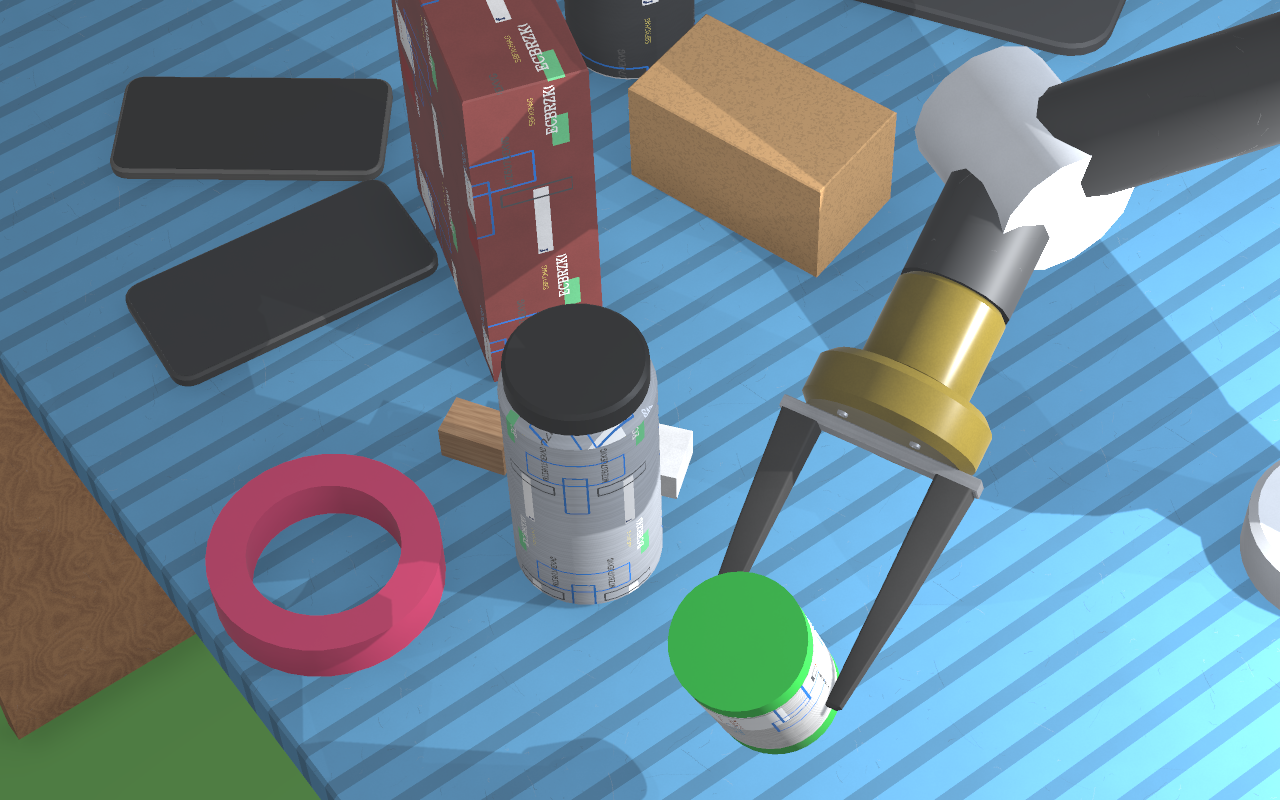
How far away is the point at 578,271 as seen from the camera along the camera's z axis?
4.294ft

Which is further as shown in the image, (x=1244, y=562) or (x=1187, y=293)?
(x=1187, y=293)

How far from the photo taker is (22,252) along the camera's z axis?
4.654 ft

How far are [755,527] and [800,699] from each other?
9.6 centimetres

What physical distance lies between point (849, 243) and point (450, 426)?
0.818ft

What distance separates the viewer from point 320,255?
4.596ft

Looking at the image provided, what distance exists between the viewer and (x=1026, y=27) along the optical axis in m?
1.488

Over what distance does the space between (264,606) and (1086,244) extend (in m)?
0.425

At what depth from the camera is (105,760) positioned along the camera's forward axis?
2291 millimetres

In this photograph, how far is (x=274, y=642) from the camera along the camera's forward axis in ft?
4.053

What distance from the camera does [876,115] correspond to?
4.491 feet

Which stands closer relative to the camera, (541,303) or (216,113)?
(541,303)

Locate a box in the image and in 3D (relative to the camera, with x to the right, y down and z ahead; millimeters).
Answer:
(761, 144), at (63, -133, 1358)

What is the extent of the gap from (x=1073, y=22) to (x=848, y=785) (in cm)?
50.8

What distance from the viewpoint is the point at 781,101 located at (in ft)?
4.516

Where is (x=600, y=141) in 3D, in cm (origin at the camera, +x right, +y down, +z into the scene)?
(-2.2, -14.5, 145.7)

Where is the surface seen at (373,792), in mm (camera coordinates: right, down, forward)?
(-124, 183, 1213)

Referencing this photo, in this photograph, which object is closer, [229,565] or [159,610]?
[229,565]
